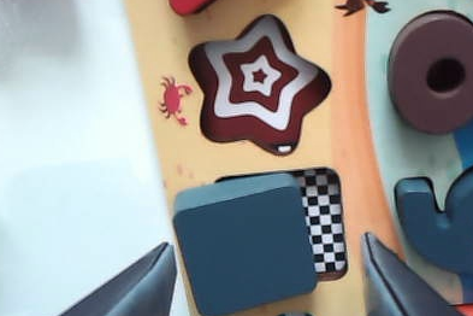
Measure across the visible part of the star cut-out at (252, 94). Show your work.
Real size ≈ 3.4 cm
Opposite edges: (201, 118), (316, 65)
Apparent size = √((316 - 201)² + (118 - 65)²) = 127 px
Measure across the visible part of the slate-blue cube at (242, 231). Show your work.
Real size ≈ 3.3 cm
Opposite edges: (229, 180), (262, 303)
Apparent size = √((262 - 229)² + (303 - 180)²) = 127 px
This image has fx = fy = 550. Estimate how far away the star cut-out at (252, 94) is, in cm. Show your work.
Depth = focal length × real size / apparent size = 550 × 3.4 / 127 = 14.7 cm
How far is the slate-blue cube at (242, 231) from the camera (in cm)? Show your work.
Depth = focal length × real size / apparent size = 550 × 3.3 / 127 = 14.3 cm
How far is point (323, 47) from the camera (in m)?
0.137
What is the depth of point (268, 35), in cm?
14.1
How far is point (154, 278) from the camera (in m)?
0.099
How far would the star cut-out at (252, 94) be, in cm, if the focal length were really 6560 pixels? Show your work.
Depth = focal length × real size / apparent size = 6560 × 3.4 / 127 = 175.6 cm
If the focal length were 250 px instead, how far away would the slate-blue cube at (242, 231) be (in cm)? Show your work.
Depth = focal length × real size / apparent size = 250 × 3.3 / 127 = 6.5 cm
